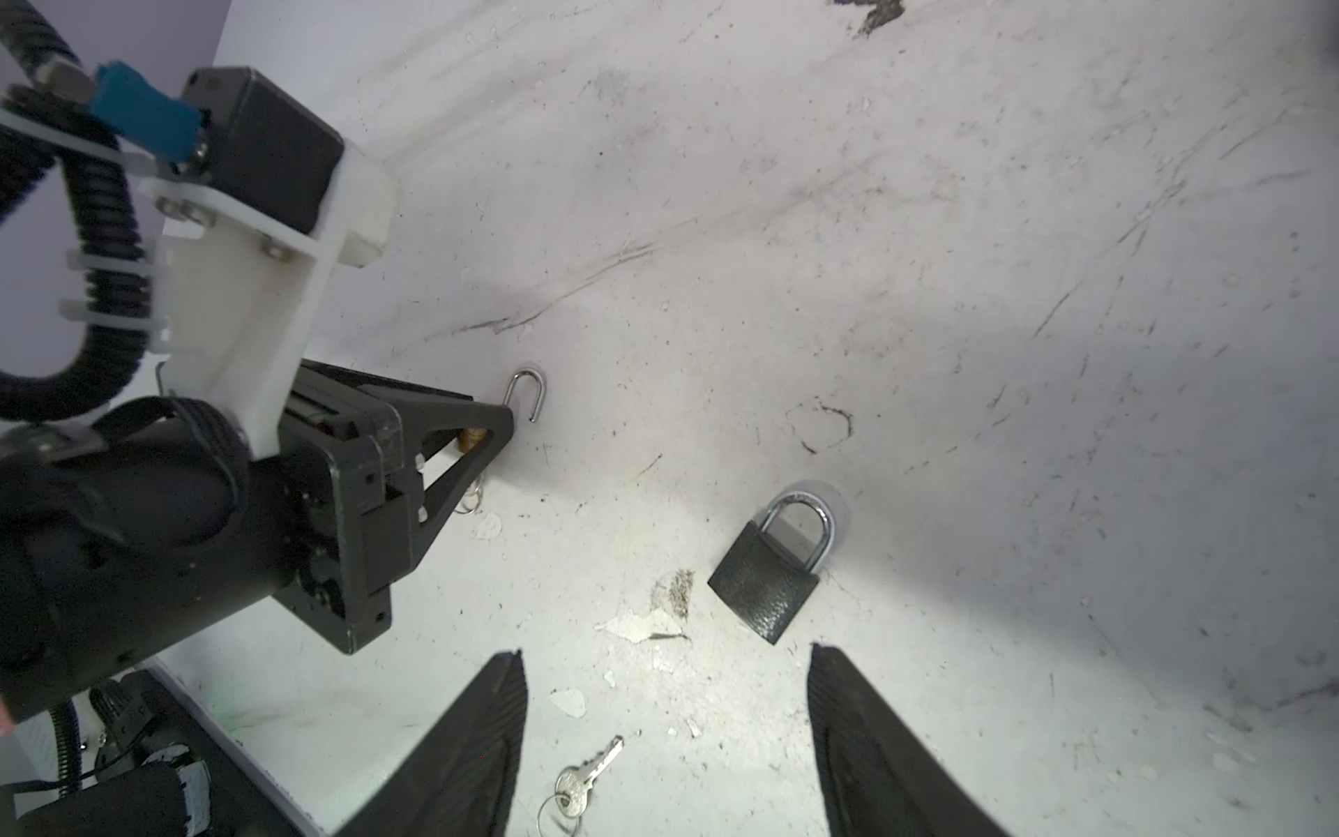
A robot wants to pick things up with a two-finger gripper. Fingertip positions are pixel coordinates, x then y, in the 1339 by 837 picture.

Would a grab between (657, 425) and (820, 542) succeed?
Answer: No

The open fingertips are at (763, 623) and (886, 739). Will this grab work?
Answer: No

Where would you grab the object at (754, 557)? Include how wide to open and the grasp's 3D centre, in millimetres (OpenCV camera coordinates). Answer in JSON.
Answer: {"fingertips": [[724, 507], [842, 606]], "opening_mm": 54, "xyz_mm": [45, 53, 180]}

